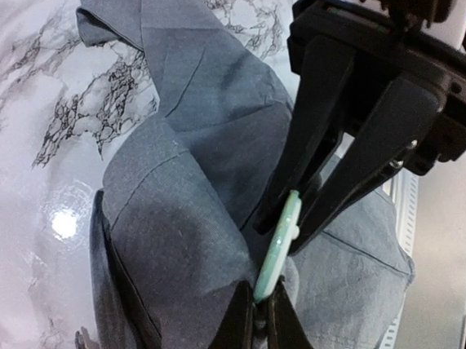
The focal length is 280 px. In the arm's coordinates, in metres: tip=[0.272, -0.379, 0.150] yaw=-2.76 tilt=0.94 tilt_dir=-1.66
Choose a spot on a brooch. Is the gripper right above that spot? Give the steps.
Brooch: pixel (277, 243)
Spot straight below the gripper: (171, 268)
Error right in the picture ≈ -0.001 m
Error up in the picture ≈ 0.019 m
Picture right, in the arm's axes = (cos(yaw), sin(yaw)) = (cos(-2.76), sin(-2.76)) = (-0.928, -0.372)
Picture up, in the arm's axes = (-sin(yaw), cos(yaw)) = (0.372, -0.928)
Move = error right * picture right + error up * picture up = -0.001 * (-0.928, -0.372) + 0.019 * (0.372, -0.928) = (0.008, -0.017) m
New position = tip + move = (0.272, -0.379) + (0.008, -0.017) = (0.280, -0.396) m
Distance to move = sqrt(0.008^2 + (-0.017)^2) = 0.019 m
Lined up (within 0.02 m)? 0.019 < 0.02, so yes
